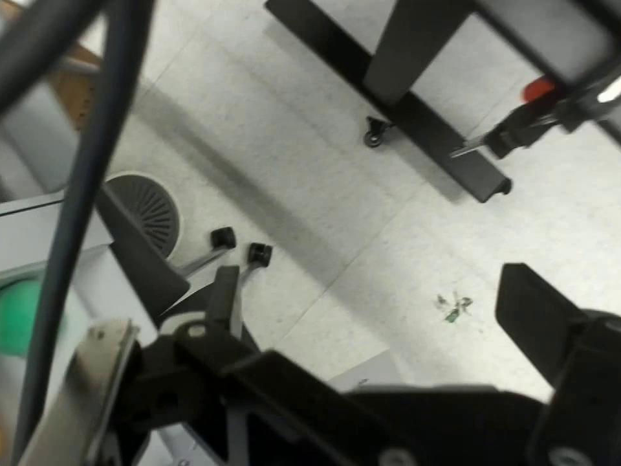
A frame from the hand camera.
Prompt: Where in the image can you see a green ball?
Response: (17,317)

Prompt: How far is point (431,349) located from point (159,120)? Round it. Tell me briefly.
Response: The direct distance between point (431,349) and point (159,120) works out to 0.82 metres.

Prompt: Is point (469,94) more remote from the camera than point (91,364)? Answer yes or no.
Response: yes

